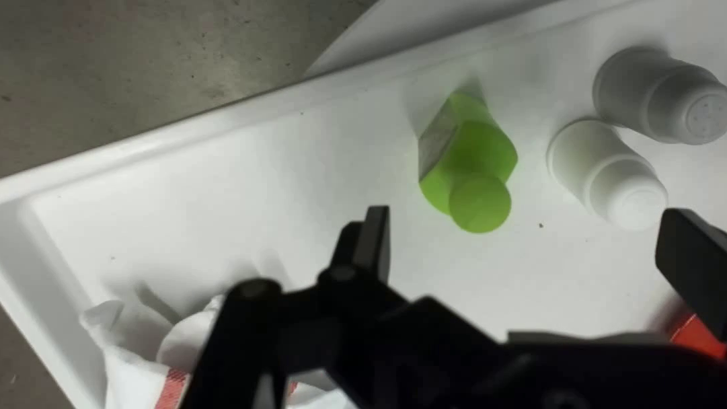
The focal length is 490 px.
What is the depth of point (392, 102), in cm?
26.8
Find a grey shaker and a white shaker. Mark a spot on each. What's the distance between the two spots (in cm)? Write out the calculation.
Grey shaker: pixel (664, 97), depth ~ 21.4 cm
White shaker: pixel (606, 173), depth ~ 22.5 cm
Gap across the image ~ 3.9 cm
Depth gap = 22.5 - 21.4 = 1.1 cm
Distance = sqrt(gap across the image**2 + depth gap**2) = sqrt(3.9**2 + 1.1**2) = 4.1 cm
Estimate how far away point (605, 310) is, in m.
0.319
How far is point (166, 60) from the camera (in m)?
1.007
